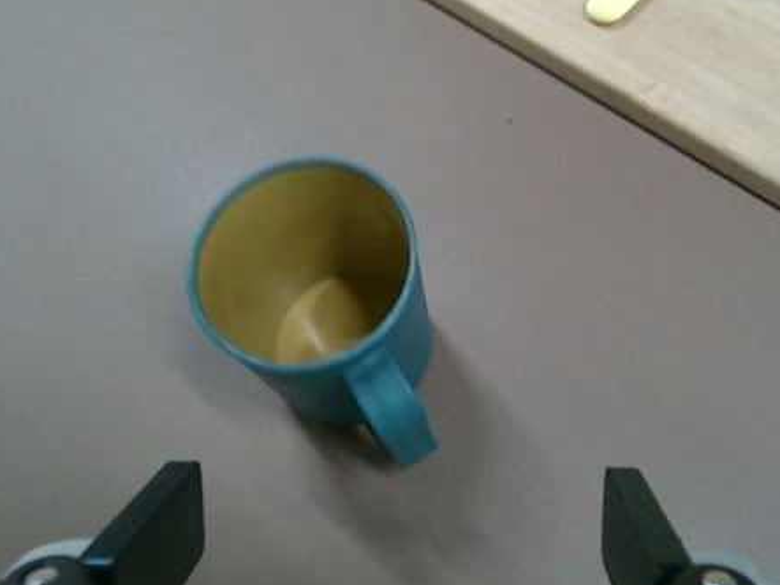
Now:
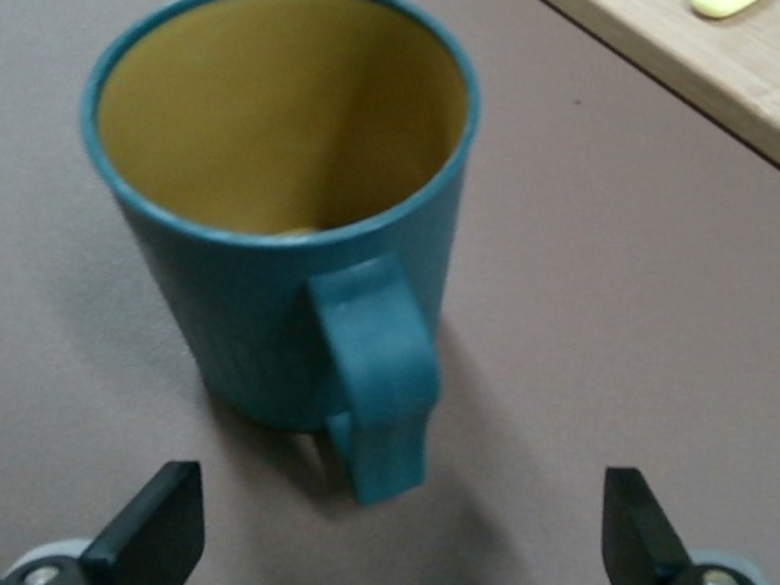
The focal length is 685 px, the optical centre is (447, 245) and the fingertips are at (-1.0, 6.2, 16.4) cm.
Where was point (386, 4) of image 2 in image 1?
[346, 169]
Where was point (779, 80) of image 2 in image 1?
[662, 72]
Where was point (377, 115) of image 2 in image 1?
[358, 218]
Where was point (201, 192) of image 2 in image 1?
[257, 282]
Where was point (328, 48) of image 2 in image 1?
[316, 192]
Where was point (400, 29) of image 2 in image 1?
[357, 179]
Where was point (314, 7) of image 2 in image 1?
[301, 176]
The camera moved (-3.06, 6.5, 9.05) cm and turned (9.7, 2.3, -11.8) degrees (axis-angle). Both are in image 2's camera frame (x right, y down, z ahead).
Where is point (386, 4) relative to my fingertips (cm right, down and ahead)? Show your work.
Same point in image 1: (346, 169)
Lens distortion: small
Corrected for the turn = (346, 169) rotated by (-9.7, -2.3, 11.8) degrees = (324, 263)
Parallax in y = 263 − 4 = 259 px
Pixels from centre = 263 − 245 = 18 px
Depth = (focal length × move down − pixels from centre × move ahead) ÷ parallax = (685 × 6.5 − 18 × 9.05) ÷ 259 = (4452.5 − 162.9) ÷ 259 = 4289.6 ÷ 259 = 16.6 cm
Right of the camera = (x − centre x) × depth ÷ focal length = (386 − 447) × 16.6 ÷ 685 = -1.5 cm
Down from the camera = (y − centre y) × depth ÷ focal length = (4 − 245) × 16.6 ÷ 685 = -5.8 cm
From the fingertips = (right, down, depth) − fingertips = (-1.5, -5.8, 16.6) − (-1.0, 6.2, 16.4) = (-0.5, -12.0, 0.2) cm
Would the fingertips close on that exact spot? no
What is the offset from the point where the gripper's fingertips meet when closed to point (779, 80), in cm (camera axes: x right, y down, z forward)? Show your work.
Same point in image 1: (662, 72)
Lens distortion: small
Corrected for the turn = (662, 72) rotated by (-9.7, -2.3, 11.8) degrees = (646, 235)
Parallax in y = 235 − 80 = 155 px
Pixels from centre = 235 − 245 = -10 px
Depth = (focal length × move down − pixels from centre × move ahead) ÷ parallax = (685 × 6.5 − (-10) × 9.05) ÷ 155 = (4452.5 − (-90.5)) ÷ 155 = 4543 ÷ 155 = 29.3 cm
Right of the camera = (x − centre x) × depth ÷ focal length = (779 − 447) × 29.3 ÷ 685 = 14.2 cm
Down from the camera = (y − centre y) × depth ÷ focal length = (80 − 245) × 29.3 ÷ 685 = -7.1 cm
From the fingertips = (right, down, depth) − fingertips = (14.2, -7.1, 29.3) − (-1.0, 6.2, 16.4) = (15.2, -13.3, 12.9) cm
Would the fingertips close on that exact spot? no
